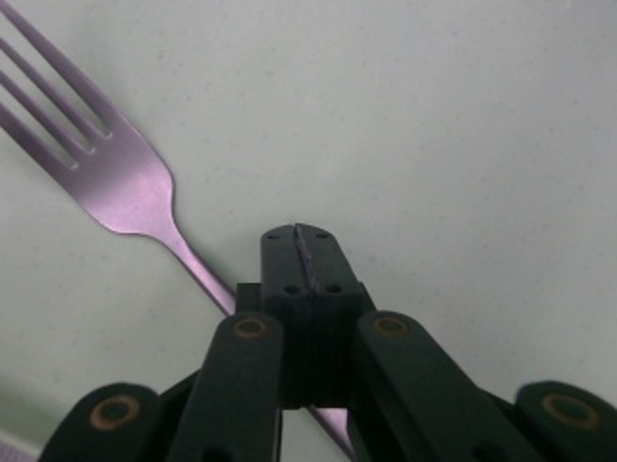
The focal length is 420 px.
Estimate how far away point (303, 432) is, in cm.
9.3
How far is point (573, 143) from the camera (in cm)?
11.8
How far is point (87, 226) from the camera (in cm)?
11.0
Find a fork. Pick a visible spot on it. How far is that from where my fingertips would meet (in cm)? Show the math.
Where the fingertips would meet: at (296, 258), depth ≈ 11.4 cm
Fork: at (114, 176), depth ≈ 11.1 cm
Ahead = object depth - fingertip depth = 11.1 - 11.4 = -0.3 cm
Right of the fingertips ≈ -4.8 cm
Down from the fingertips ≈ -2.2 cm
Distance = √(ahead² + right² + down²) = √((-0.3)² + (-4.8)² + (-2.2)²) = 5.3 cm
